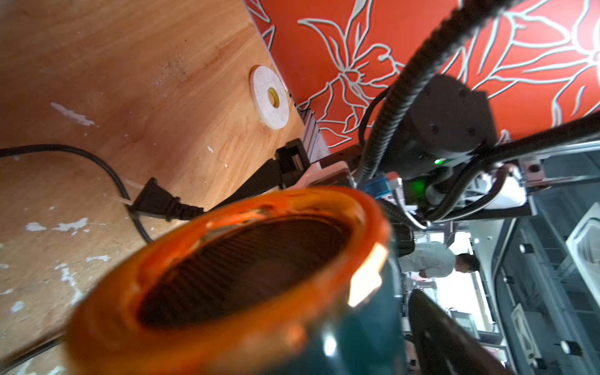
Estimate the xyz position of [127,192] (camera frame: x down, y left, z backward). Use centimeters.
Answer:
(1.1, 17.8, -21.3)

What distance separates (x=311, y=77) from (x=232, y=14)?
25.5cm

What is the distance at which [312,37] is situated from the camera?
0.522 meters

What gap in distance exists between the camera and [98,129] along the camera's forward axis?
7.84 inches

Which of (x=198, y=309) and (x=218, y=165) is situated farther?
(x=218, y=165)

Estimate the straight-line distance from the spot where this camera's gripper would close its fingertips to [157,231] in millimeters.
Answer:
212

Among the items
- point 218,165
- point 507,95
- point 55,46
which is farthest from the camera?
point 507,95

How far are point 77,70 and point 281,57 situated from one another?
1.526 ft

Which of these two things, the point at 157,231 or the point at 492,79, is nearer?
the point at 157,231

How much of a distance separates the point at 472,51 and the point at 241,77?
1.659 feet

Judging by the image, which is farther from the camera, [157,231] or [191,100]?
[191,100]

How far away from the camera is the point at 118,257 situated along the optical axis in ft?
0.655

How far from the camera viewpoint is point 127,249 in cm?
20.6

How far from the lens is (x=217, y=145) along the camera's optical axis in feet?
1.051

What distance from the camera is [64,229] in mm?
172

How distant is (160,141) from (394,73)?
53.9 cm

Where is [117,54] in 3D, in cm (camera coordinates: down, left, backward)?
(-12.5, 19.6, -22.1)

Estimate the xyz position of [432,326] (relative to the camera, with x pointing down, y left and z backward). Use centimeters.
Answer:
(4.9, -4.7, -7.6)

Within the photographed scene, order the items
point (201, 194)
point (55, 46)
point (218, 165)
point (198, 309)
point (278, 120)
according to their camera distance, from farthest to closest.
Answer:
1. point (278, 120)
2. point (218, 165)
3. point (201, 194)
4. point (55, 46)
5. point (198, 309)

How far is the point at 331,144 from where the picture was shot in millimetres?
739

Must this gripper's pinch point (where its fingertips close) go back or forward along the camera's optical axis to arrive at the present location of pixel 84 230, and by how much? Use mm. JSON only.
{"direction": "forward", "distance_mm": 87}

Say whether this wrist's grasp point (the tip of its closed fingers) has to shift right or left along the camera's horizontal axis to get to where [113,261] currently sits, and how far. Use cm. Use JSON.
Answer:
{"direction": "left", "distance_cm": 17.8}

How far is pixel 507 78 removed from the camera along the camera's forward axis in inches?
19.15

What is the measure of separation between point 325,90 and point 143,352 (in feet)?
2.081

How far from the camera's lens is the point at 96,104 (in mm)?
200

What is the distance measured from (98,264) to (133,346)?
19.3cm

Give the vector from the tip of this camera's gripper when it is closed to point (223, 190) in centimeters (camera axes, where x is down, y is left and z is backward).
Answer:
(-3.7, 12.2, -22.4)
